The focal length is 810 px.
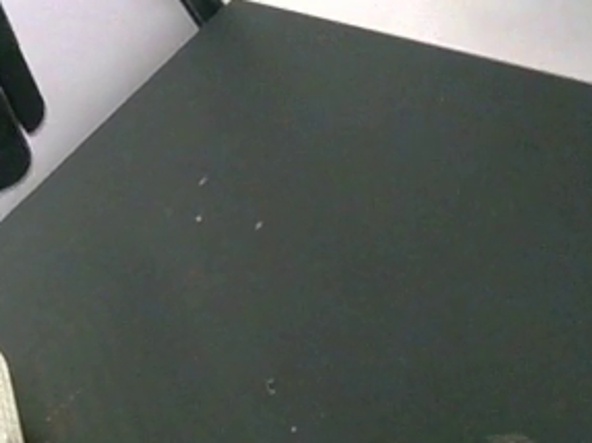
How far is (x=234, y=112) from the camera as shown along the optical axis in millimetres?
667

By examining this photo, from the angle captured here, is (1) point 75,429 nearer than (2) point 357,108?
Yes

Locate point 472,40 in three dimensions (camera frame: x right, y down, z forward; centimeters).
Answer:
(11.8, -12.3, 56.2)

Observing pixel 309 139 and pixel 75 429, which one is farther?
pixel 309 139

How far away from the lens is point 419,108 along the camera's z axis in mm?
560

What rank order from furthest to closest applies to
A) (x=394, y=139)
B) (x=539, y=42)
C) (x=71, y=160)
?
(x=71, y=160)
(x=394, y=139)
(x=539, y=42)

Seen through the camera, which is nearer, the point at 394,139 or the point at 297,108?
the point at 394,139

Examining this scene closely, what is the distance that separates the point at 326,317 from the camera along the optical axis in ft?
1.583

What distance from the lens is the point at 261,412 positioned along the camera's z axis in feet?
1.506

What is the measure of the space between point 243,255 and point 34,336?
7.19 inches

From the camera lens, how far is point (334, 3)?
0.661 metres

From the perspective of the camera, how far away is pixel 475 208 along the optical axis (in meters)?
0.482

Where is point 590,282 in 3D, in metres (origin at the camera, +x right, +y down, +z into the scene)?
(0.144, 0.030, 0.418)

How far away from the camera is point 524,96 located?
520mm

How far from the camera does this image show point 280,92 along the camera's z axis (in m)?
0.655

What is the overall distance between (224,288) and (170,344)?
51 millimetres

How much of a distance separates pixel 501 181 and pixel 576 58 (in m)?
0.087

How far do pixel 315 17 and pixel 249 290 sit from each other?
0.286m

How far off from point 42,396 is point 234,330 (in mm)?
155

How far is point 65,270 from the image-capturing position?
637 millimetres

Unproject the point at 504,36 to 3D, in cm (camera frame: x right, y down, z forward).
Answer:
(13.2, -11.9, 53.2)

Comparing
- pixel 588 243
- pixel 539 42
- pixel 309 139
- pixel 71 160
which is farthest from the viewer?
pixel 71 160

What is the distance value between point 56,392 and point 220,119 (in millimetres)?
258
